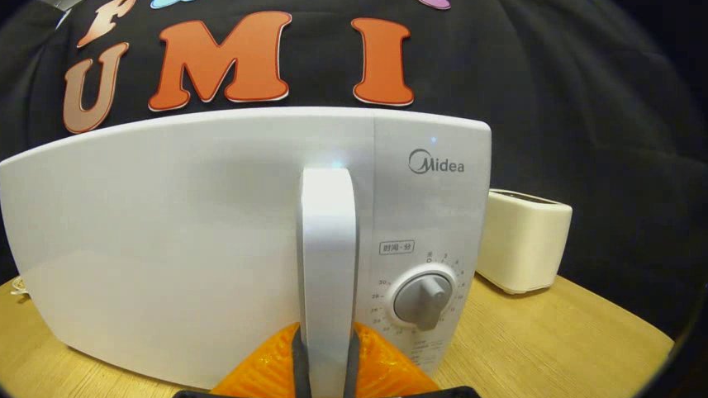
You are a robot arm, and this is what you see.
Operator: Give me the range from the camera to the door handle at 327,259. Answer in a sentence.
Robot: It's about 10.0 cm away.
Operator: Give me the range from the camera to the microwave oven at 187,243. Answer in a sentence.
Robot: It's about 11.5 cm away.
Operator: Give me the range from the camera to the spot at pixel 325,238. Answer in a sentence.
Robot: It's about 9.8 cm away.
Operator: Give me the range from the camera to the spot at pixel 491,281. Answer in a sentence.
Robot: It's about 38.1 cm away.
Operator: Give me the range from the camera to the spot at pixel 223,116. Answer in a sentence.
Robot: It's about 10.8 cm away.
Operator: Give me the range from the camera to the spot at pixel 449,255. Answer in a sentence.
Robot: It's about 14.2 cm away.
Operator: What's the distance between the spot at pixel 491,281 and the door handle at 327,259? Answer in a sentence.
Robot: It's about 39.3 cm.
